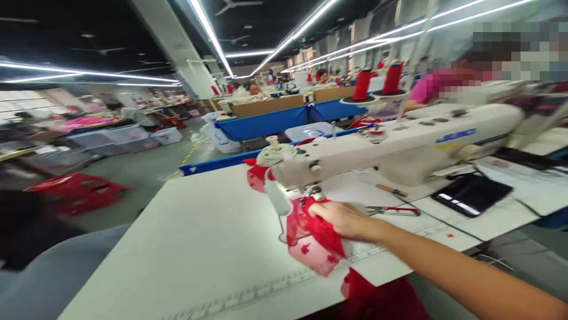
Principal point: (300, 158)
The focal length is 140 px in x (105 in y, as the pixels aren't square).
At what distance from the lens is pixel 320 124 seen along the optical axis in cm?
134.0

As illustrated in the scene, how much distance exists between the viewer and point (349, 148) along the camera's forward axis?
232 mm

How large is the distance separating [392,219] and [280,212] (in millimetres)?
259

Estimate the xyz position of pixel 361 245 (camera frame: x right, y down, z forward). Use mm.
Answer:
(116, 219, 268)

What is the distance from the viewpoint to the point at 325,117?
192.2 cm

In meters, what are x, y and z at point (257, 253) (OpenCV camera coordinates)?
(-0.086, 0.254, 0.285)

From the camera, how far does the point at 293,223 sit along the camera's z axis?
33.0 cm

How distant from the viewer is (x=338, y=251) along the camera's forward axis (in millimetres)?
256

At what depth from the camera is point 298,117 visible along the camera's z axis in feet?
5.60

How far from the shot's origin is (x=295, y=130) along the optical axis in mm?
1228

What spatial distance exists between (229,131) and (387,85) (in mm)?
1468

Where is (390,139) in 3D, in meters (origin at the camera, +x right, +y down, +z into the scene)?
(0.161, -0.047, 0.251)

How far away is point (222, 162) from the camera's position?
669 mm

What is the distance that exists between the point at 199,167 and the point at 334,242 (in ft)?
2.31

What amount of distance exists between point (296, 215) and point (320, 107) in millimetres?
1810

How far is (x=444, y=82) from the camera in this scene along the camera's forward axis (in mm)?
1067

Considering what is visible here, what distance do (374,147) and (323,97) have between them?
1.74 meters
